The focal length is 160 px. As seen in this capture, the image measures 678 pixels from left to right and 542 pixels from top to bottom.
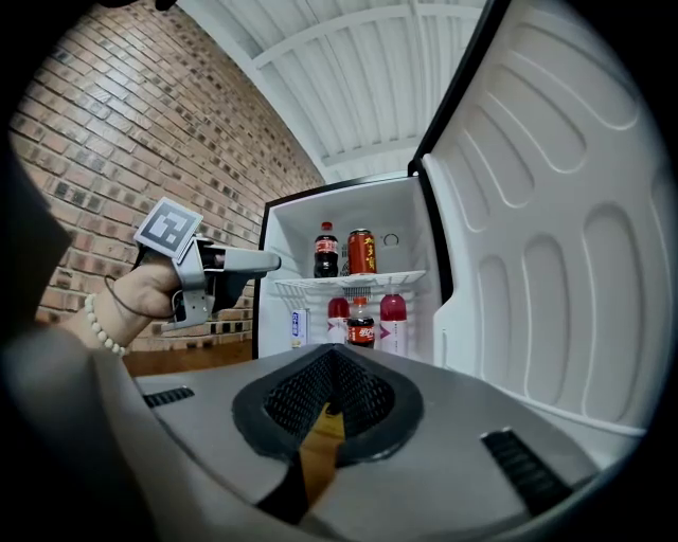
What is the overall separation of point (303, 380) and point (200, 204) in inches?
31.77

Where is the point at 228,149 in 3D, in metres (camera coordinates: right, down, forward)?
(-0.577, -0.618, 0.618)

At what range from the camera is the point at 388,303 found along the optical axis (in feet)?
1.214

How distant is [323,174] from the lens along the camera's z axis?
1763mm

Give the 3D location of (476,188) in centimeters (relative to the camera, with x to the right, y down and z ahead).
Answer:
(16.7, -9.7, 14.7)

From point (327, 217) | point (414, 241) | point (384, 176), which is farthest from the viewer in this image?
point (327, 217)

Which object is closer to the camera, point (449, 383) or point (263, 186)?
point (449, 383)

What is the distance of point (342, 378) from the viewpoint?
89 millimetres

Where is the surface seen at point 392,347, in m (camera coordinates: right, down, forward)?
(0.122, 0.182, 0.334)

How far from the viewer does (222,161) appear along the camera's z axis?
1.980ft

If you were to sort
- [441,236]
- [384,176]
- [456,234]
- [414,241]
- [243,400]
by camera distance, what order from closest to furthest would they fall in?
[243,400]
[456,234]
[441,236]
[384,176]
[414,241]

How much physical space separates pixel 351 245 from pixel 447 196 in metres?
0.230

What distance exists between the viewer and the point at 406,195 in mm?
338

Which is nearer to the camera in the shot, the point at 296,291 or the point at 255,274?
the point at 255,274

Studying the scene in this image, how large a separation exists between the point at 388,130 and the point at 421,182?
1.890 metres

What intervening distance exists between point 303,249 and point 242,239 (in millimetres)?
448

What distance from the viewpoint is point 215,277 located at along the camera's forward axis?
190 millimetres

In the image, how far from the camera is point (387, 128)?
1.422 metres

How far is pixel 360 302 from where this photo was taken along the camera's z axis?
34.5cm

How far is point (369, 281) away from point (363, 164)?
6.883 ft

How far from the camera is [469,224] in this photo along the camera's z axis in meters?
0.166

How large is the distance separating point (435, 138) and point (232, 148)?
0.958 meters
